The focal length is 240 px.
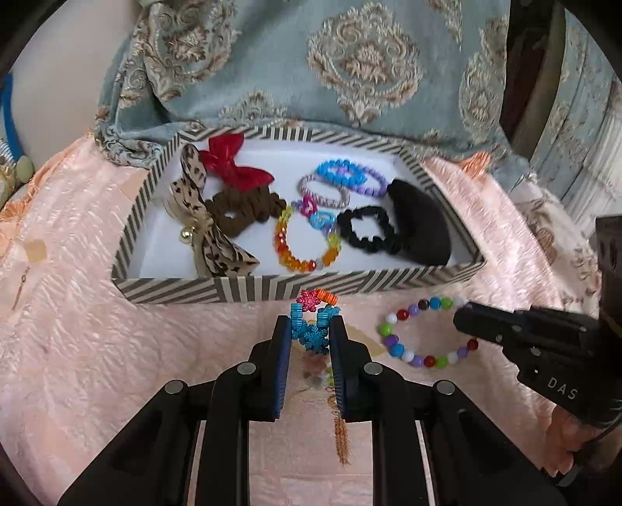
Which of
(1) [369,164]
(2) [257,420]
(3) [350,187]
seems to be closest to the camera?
(2) [257,420]

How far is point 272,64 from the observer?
0.278 metres

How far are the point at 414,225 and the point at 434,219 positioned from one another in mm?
25

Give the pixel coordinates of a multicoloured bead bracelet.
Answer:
(423, 334)

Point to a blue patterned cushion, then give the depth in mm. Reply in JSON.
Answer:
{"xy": [350, 70], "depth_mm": 301}

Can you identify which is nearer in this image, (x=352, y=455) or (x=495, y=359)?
(x=352, y=455)

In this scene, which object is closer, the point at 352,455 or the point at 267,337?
the point at 352,455

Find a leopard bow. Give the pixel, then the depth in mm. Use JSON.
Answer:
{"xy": [202, 218], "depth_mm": 187}

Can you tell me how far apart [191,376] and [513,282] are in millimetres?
376

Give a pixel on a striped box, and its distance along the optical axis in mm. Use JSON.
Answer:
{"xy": [248, 290], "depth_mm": 154}

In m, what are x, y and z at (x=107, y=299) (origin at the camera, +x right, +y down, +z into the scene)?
(-0.165, 0.031, 0.139)

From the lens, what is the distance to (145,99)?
0.796 ft

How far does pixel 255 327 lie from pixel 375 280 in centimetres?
9.4

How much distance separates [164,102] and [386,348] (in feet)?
1.412

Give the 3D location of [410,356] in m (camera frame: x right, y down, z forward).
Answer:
(0.074, 0.071, 0.157)

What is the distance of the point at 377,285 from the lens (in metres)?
0.182

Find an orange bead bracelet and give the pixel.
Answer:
[303,245]

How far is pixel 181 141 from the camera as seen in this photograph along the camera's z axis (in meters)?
0.254

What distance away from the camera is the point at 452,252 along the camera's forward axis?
246 mm

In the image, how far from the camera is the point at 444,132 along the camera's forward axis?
0.376m

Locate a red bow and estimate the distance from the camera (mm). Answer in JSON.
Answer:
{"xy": [233, 165], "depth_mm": 237}

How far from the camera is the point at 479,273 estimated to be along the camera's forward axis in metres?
0.227

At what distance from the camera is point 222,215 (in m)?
0.191
